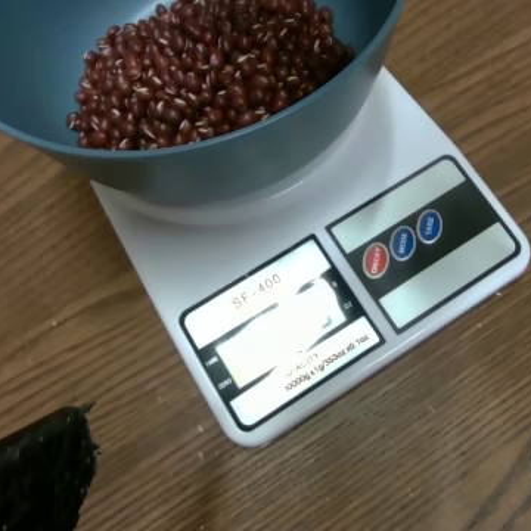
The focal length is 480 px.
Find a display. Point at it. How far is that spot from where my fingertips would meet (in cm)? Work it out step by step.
Where the fingertips would meet: at (323, 436), depth: about 9.5 cm
Display: at (282, 329), depth: about 19.8 cm
Ahead = object depth - fingertip depth = 19.8 - 9.5 = 10.3 cm
Right of the fingertips: about -1.8 cm
Down from the fingertips: about -0.8 cm
Straight-line distance = sqrt(ahead^2 + right^2 + down^2) = sqrt(10.3^2 + (-1.8)^2 + (-0.8)^2) = 10.5 cm
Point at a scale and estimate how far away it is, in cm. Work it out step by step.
Pixel: (304, 278)
Edge pixels: (166, 322), (464, 157)
Span in the image = sqrt((464 - 166)^2 + (322 - 157)^2) = 341 px
Real span: about 15.2 cm
Depth = focal length * real span / span in the image = 480 * 15.2 / 341 = 21.4 cm
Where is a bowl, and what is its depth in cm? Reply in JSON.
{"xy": [9, 44], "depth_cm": 18.7}
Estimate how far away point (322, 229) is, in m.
0.211
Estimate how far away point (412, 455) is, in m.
0.195
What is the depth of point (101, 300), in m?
0.226
